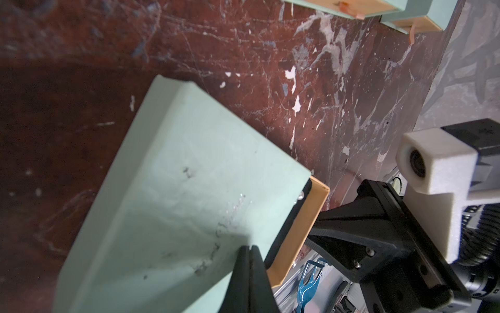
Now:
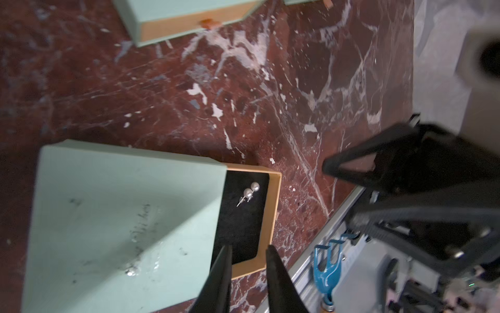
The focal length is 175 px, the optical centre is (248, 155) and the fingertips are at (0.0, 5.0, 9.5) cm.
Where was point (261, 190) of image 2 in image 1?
[302, 200]
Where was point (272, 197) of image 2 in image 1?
[311, 210]
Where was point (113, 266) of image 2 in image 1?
[188, 262]
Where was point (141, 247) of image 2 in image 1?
[219, 244]
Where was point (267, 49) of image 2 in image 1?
[352, 60]
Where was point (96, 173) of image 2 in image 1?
[221, 142]
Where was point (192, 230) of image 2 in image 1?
[261, 232]
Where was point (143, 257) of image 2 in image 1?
[216, 256]
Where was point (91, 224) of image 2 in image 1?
[191, 206]
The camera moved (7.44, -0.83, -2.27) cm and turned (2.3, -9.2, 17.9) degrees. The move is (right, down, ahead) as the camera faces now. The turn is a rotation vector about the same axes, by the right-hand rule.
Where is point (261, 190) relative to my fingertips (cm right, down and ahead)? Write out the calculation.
Same point in image 1: (302, 200)
Lens distortion: small
Corrected for the turn = (302, 200) rotated by (-2.3, 9.2, -17.9) degrees = (349, 186)
Shift in x = 349 - 261 = 88 px
Pixels from centre = 349 - 248 = 101 px
Depth = (focal length × move right - pixels from centre × move ahead) / shift = (175 × 7.44 - 101 × (-2.27)) / 88 = (1302 - (-229.27)) / 88 = 1531.27 / 88 = 17.4 cm
Right of the camera ≈ 1.2 cm
Down from the camera ≈ 3.2 cm
Offset = (right, down, depth) - fingertips = (1.2, 3.2, 17.4) - (0.0, 5.0, 9.5) = (1.2, -1.8, 7.9) cm
Between the fingers? no
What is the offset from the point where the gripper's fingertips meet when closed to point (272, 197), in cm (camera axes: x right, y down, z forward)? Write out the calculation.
Same point in image 1: (311, 210)
Lens distortion: small
Corrected for the turn = (311, 210) rotated by (-2.3, 9.2, -17.9) degrees = (362, 194)
Shift in x = 362 - 272 = 90 px
Pixels from centre = 362 - 248 = 114 px
Depth = (focal length × move right - pixels from centre × move ahead) / shift = (175 × 7.44 - 114 × (-2.27)) / 90 = (1302 - (-258.78)) / 90 = 1560.78 / 90 = 17.3 cm
Right of the camera ≈ 2.3 cm
Down from the camera ≈ 3.8 cm
Offset = (right, down, depth) - fingertips = (2.3, 3.8, 17.3) - (0.0, 5.0, 9.5) = (2.3, -1.2, 7.8) cm
Between the fingers? no
